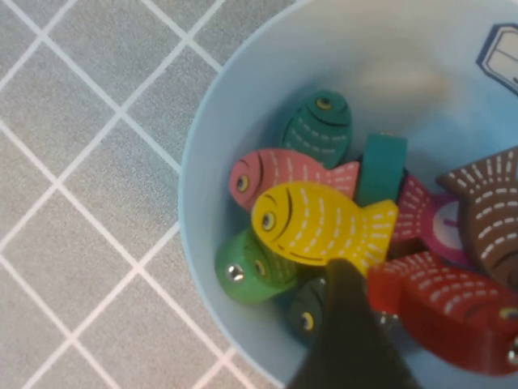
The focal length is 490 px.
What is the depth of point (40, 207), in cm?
19.8
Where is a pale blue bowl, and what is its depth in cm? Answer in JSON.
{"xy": [400, 57], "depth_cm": 16.2}
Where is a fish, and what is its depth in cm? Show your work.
Pixel: (267, 168)
Opposite edges: (229, 183), (358, 166)
Size in pixels = √((358 - 229)² + (183 - 166)²) = 130 px
Real size ≈ 4.0 cm
Distance = focal length · real size / size in pixels = 490 · 4.0 / 130 = 15.1 cm
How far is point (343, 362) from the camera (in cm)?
7.0
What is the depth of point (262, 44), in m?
0.140
